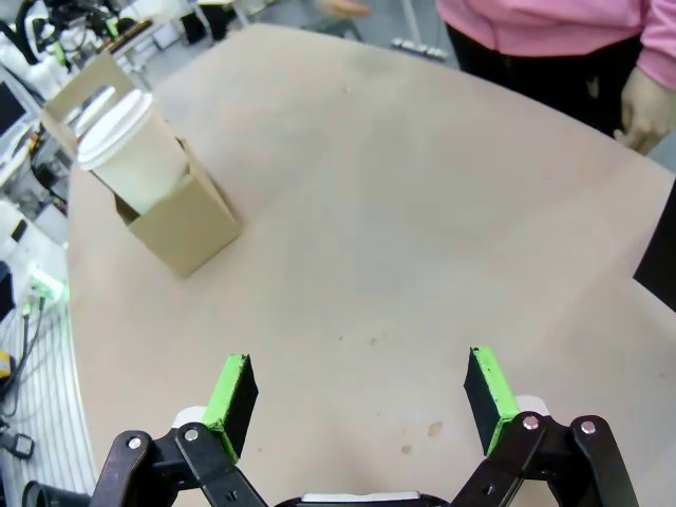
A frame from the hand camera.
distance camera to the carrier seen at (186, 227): 35.3 cm
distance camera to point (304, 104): 50.5 cm
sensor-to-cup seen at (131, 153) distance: 28.2 cm
